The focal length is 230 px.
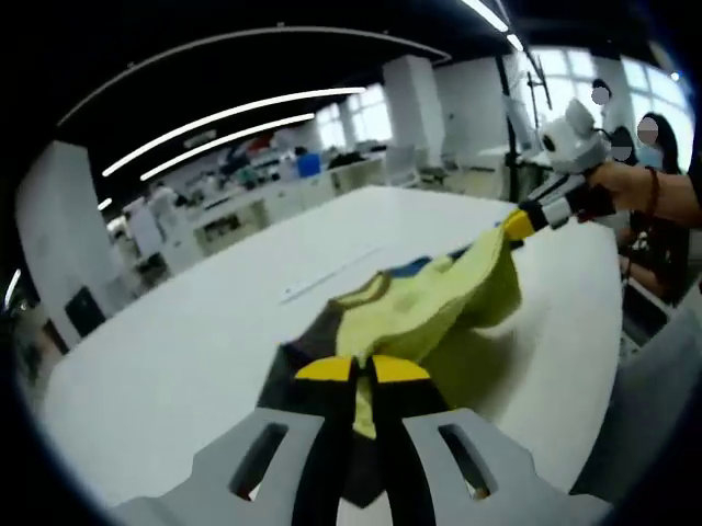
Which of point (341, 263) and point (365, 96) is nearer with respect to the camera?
point (341, 263)

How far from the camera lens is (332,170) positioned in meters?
2.546

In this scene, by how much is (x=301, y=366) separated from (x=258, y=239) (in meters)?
0.721

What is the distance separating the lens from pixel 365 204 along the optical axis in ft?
3.161

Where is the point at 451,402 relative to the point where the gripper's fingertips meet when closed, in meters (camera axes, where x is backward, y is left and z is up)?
(-0.089, -0.106, -0.114)

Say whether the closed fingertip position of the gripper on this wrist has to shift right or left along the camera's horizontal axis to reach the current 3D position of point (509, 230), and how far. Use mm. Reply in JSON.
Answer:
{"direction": "right", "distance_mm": 170}

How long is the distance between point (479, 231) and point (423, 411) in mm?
574

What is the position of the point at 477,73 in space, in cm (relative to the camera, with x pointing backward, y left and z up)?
(-306.7, -231.6, 363.7)

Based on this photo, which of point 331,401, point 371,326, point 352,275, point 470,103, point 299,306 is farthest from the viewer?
point 470,103

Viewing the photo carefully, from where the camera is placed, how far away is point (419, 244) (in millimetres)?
557

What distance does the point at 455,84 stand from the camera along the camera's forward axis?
11.674ft

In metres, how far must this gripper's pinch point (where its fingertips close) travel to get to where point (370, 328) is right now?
0.231

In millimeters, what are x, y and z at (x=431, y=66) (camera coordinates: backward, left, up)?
(-3330, -1431, 3855)

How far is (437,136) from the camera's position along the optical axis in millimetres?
3761

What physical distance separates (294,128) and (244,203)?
4.617 m

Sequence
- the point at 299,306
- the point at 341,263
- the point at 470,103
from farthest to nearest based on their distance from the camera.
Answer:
the point at 470,103 → the point at 341,263 → the point at 299,306

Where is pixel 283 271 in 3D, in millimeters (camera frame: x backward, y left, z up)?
(-591, 202, -34)

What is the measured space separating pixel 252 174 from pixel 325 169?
10.417 feet

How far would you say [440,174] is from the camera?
3.276m

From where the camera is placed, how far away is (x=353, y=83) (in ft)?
15.144

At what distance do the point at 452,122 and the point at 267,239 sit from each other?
15.901 ft

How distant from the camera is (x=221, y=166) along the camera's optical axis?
16.117 feet

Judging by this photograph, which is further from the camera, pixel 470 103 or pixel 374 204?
pixel 470 103

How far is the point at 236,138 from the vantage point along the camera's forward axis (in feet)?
16.147

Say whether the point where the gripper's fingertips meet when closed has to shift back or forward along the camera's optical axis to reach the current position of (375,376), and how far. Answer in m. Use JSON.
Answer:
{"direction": "back", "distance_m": 0.031}

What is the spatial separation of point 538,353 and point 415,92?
4.502m
